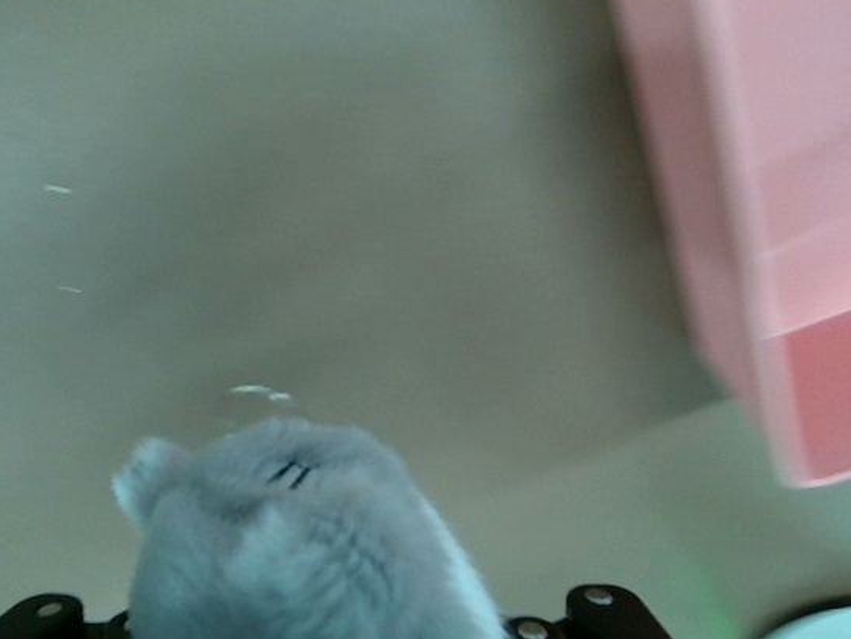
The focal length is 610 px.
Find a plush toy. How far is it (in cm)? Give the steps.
Position in the image: (305, 586)
Edge pixels: (131, 592), (464, 553)
Apparent span = sqrt((464 - 131)^2 + (592 - 553)^2) = 335 px
Physical span ≈ 6.7 cm
Distance = focal length * physical span / apparent span = 610 * 6.7 / 335 = 12.2 cm
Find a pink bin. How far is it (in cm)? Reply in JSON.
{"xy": [737, 47], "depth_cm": 28.2}
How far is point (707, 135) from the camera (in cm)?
23.8
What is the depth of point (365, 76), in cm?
29.1
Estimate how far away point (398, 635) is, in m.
0.108
